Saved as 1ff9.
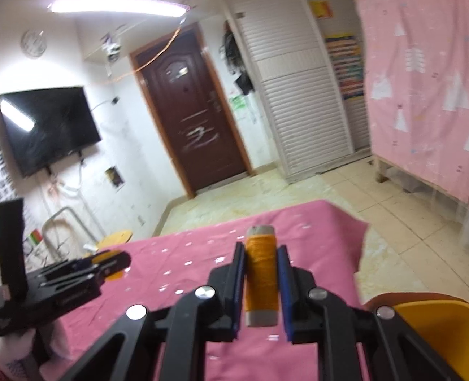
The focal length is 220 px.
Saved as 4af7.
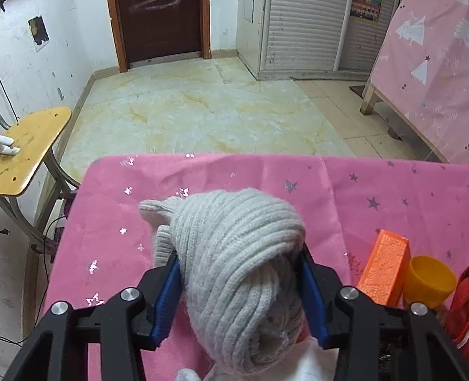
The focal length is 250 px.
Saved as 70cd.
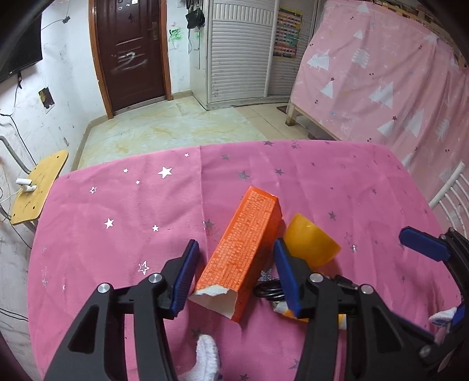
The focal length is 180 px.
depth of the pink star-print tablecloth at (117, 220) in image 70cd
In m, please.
0.13m
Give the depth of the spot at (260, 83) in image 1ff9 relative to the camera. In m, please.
1.79m
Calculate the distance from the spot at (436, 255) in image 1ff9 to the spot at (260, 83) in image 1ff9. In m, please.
1.84m
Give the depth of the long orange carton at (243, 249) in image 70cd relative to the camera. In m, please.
0.10m
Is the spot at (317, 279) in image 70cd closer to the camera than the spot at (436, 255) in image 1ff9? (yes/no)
yes
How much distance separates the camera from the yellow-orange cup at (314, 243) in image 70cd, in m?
0.10m
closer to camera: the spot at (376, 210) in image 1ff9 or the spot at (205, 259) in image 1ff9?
the spot at (205, 259) in image 1ff9
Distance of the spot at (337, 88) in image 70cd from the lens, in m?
1.04m
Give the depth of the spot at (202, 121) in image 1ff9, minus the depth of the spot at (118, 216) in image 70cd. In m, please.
2.44m
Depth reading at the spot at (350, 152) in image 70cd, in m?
0.22m
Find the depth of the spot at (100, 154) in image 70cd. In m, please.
1.33m
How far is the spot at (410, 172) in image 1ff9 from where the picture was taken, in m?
1.08m
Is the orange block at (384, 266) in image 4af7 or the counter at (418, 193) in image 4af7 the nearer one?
the orange block
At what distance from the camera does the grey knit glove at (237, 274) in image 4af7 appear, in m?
0.08m
